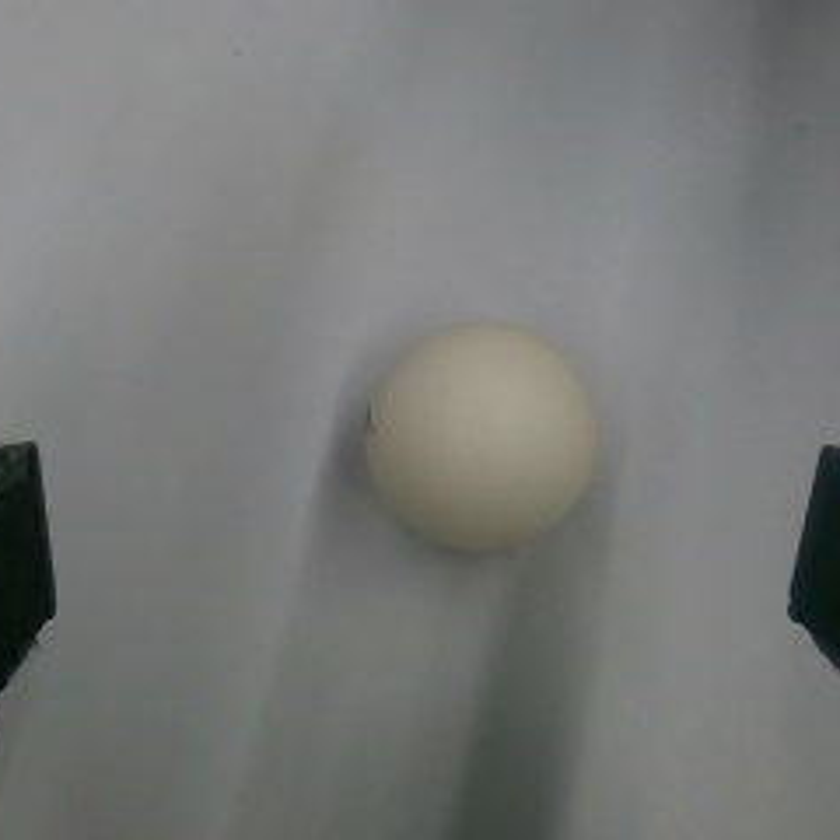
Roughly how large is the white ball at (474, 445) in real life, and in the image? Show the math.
Actual span ≈ 3.9 cm
Edge pixels: (402, 518), (563, 357)
Apparent span = √((563 − 402)² + (518 − 357)²) = 228 px
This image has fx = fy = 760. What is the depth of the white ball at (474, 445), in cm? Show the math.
Distance = focal length × actual span / apparent span = 760 × 3.9 / 228 = 13.0 cm
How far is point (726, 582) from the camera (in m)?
0.147
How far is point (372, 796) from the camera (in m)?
0.141
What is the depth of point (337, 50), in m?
0.197
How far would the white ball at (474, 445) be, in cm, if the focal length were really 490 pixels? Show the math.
Distance = focal length × actual span / apparent span = 490 × 3.9 / 228 = 8.4 cm
